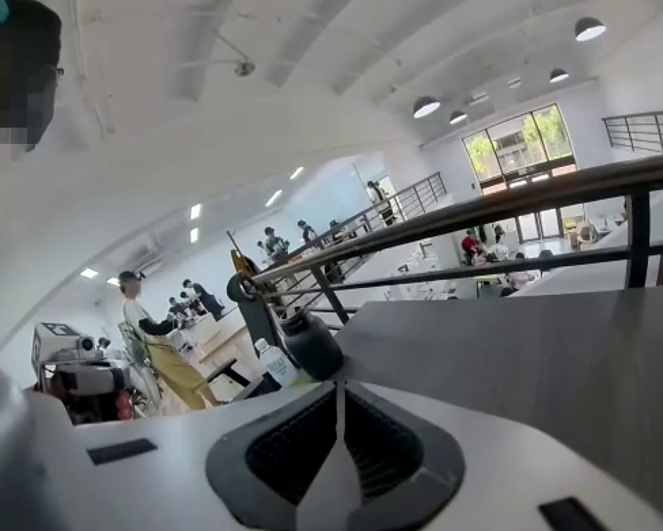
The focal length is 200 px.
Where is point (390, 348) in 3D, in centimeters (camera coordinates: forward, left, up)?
(56.4, -17.6, -24.4)

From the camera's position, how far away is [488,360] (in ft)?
1.152

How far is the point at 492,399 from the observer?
27.1cm

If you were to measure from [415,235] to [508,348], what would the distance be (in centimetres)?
46.6

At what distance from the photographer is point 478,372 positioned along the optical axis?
0.339 metres

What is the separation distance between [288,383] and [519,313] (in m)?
0.644

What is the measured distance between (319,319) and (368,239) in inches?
17.03

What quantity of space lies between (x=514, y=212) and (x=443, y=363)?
1.484 ft

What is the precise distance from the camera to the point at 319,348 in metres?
0.556

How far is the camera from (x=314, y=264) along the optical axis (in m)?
1.225

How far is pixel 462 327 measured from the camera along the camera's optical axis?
1.572ft

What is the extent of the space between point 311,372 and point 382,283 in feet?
1.843

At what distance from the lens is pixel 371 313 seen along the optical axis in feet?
2.658

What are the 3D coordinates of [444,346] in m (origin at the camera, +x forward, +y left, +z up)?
(0.457, -0.291, -0.204)

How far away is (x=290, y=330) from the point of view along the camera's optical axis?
561 millimetres

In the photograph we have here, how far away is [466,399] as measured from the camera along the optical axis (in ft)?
0.994

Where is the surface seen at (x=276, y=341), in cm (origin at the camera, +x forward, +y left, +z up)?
(103.6, 29.8, -40.5)

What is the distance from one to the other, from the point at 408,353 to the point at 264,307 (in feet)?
2.524
